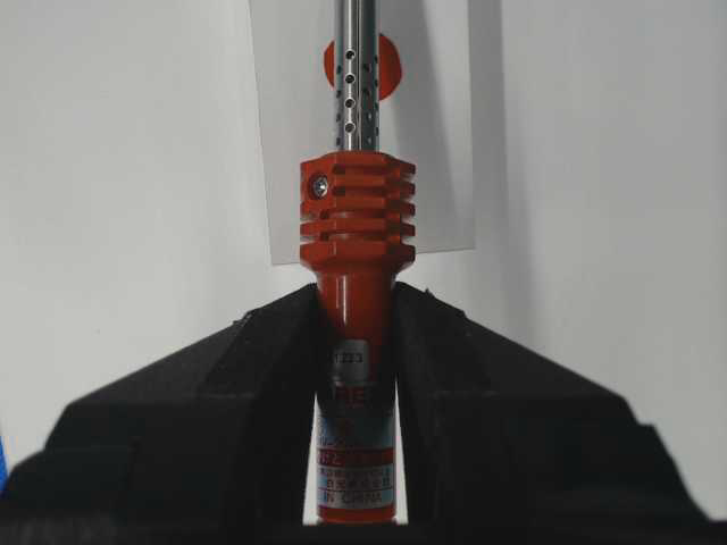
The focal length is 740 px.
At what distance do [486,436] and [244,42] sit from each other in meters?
0.156

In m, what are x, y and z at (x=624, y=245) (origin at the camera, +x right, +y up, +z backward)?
(0.077, 0.011, -0.215)

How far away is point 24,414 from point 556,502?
188 millimetres

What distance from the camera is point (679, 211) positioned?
0.214m

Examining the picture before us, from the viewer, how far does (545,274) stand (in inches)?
8.46

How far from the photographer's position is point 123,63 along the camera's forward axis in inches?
7.87

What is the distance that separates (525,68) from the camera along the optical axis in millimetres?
205

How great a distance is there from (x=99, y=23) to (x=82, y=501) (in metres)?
0.166

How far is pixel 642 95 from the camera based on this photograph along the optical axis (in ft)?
0.685

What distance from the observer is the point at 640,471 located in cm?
7.0

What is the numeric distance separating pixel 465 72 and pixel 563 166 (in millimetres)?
43

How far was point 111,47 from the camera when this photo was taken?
0.199 m

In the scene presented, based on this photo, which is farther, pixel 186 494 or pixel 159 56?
pixel 159 56

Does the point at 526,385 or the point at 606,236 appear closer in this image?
the point at 526,385

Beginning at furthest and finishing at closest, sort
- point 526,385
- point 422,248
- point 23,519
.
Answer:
point 422,248 > point 526,385 > point 23,519

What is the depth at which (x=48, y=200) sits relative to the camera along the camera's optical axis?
205mm

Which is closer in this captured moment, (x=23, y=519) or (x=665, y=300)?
(x=23, y=519)

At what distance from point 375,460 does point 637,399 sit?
0.113 metres

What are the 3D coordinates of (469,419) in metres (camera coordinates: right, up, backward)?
(0.012, -0.014, -0.077)

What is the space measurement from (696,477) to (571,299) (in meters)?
0.070

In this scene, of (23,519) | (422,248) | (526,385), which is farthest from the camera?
(422,248)

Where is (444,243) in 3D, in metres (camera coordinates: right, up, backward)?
(0.022, 0.010, -0.193)

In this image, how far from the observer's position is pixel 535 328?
8.54 inches
